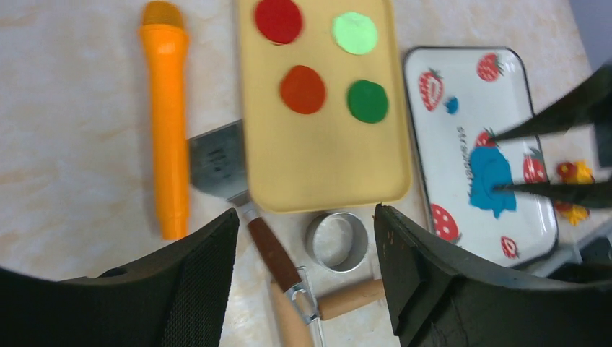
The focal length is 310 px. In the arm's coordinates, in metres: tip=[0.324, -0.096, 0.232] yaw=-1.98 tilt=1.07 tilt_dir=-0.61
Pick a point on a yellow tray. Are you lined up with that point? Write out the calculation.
Yellow tray: pixel (328, 160)
Going straight down, the gripper lands at: (250, 220)
Gap right in the picture: about 0.099 m
Gap up in the picture: about 0.075 m
Picture right, in the arm's axes = (cos(yaw), sin(yaw)) = (cos(-1.98), sin(-1.98)) = (-0.398, -0.917)
Picture up, in the arm's axes = (-sin(yaw), cos(yaw)) = (0.917, -0.398)
Move = gap right * picture right + gap up * picture up = 0.099 * (-0.398, -0.917) + 0.075 * (0.917, -0.398) = (0.029, -0.121) m
Goal = tip + move = (0.324, -0.096) + (0.029, -0.121) = (0.353, -0.217) m
Length of the move = sqrt(0.029^2 + (-0.121)^2) = 0.124 m
Lined up (within 0.02 m)? 0.124 >= 0.02, so no
